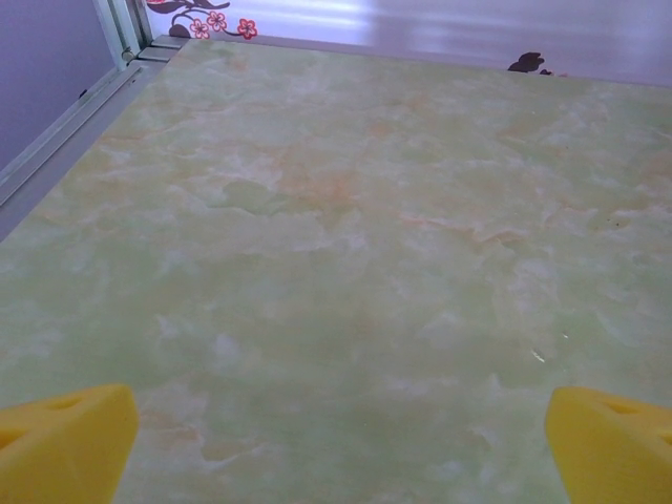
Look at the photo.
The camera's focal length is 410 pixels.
* **the spot at pixel 341,475 range from camera:** 5.8 inches
* **depth difference (the spot at pixel 363,179 farther than the spot at pixel 37,433):** 7.5 inches
* **viewer distance to the spot at pixel 348,221:** 9.3 inches
* **the spot at pixel 208,229 depth:** 8.9 inches
* **depth at the spot at pixel 139,168:** 10.2 inches
* **the spot at pixel 477,138 z-depth:** 11.8 inches
